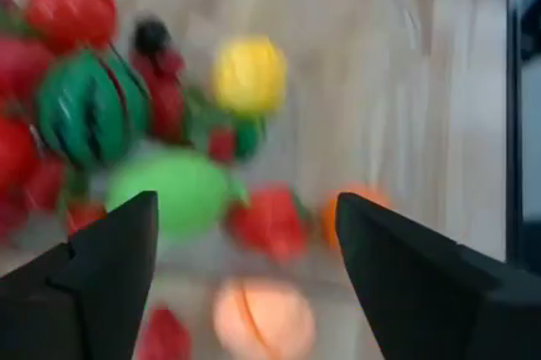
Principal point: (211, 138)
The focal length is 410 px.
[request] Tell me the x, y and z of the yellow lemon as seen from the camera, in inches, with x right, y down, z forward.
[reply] (1.0, -1.8, 10.1)
